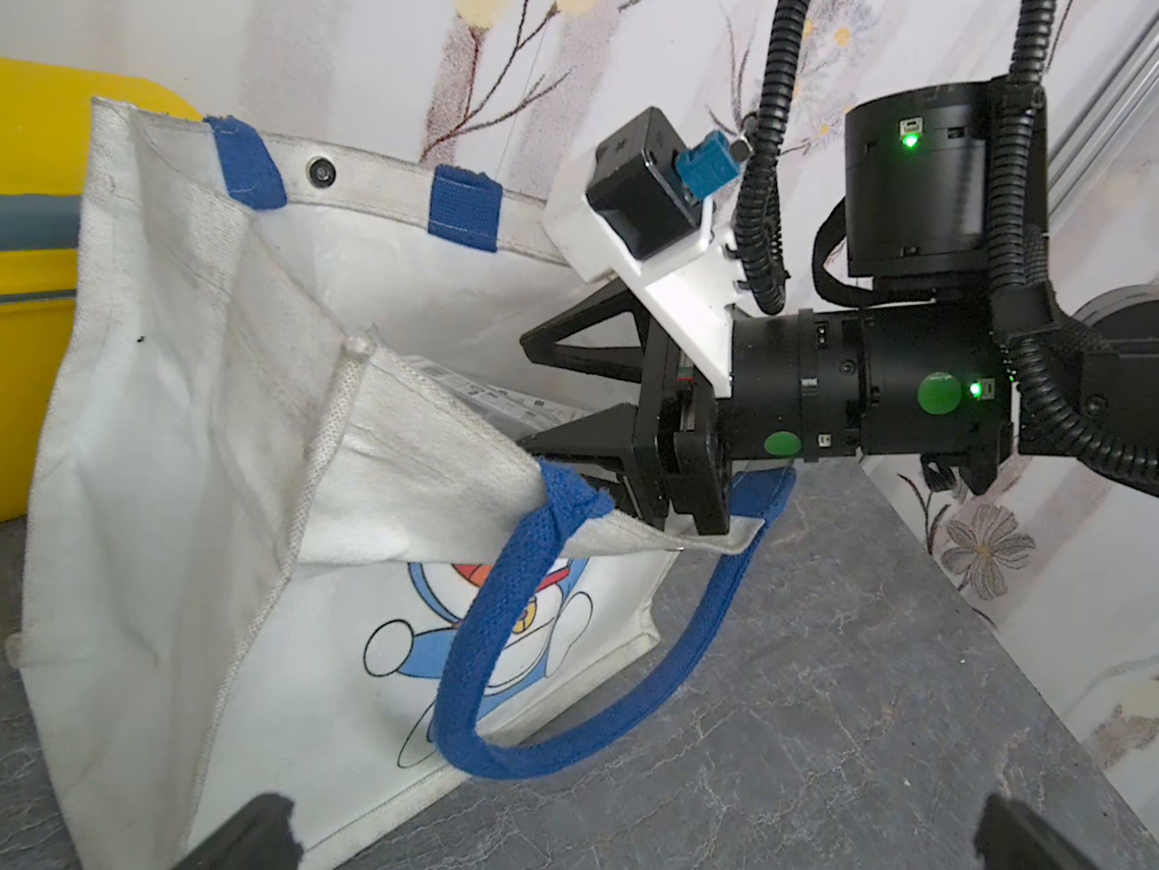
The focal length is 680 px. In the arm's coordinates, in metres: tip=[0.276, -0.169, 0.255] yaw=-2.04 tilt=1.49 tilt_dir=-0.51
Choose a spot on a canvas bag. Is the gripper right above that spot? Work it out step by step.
Canvas bag: at (152, 471)
Where the gripper would land: below the image
Offset right in the image ≈ -0.129 m
Offset up in the image ≈ 0.137 m
Image right, in the arm's axes = (cos(yaw), sin(yaw)) = (cos(-2.04), sin(-2.04)) = (-0.452, -0.892)
Image up, in the arm's axes = (-sin(yaw), cos(yaw)) = (0.892, -0.452)
Move = offset right × image right + offset up × image up = -0.129 × (-0.452, -0.892) + 0.137 × (0.892, -0.452) = (0.181, 0.053) m
Goal = tip + move = (0.276, -0.169) + (0.181, 0.053) = (0.457, -0.116) m
Distance to move = √(0.181² + 0.053²) = 0.189 m
Lined up (within 0.02 m)? 0.189 ≥ 0.02, so no
